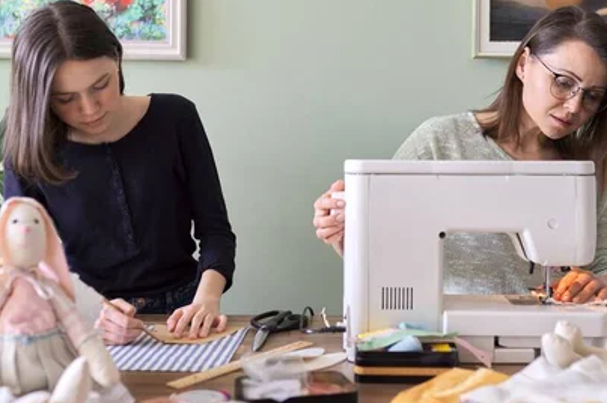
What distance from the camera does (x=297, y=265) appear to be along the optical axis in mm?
2151

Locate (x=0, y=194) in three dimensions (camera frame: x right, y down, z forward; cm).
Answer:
(-76, -2, 197)

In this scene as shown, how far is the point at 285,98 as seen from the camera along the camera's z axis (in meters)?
2.11

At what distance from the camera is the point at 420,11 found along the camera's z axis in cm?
208

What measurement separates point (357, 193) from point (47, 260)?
1.58 feet

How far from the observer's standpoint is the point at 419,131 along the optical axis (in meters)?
1.77

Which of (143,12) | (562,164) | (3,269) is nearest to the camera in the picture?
(3,269)

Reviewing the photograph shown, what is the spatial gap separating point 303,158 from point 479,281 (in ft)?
2.11

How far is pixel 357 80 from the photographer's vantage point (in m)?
2.10

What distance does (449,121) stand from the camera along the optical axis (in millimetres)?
1756

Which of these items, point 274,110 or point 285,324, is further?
point 274,110

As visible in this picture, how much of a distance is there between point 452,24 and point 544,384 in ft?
4.70

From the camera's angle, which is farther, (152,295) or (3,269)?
(152,295)

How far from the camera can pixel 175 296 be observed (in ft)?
5.57

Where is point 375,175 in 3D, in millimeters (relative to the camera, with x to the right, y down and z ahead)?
(109, -40, 1176)

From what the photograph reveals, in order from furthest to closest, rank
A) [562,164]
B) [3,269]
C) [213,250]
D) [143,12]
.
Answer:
[143,12] → [213,250] → [562,164] → [3,269]

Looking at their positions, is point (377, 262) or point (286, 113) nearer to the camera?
point (377, 262)

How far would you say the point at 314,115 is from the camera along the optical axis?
2.11 m

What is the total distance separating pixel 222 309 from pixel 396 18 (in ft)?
3.05

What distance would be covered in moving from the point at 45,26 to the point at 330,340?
761 millimetres

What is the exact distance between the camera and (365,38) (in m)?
2.09

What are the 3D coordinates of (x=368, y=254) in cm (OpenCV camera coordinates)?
(10, 8, 118)

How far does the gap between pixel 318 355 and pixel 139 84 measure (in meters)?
1.20
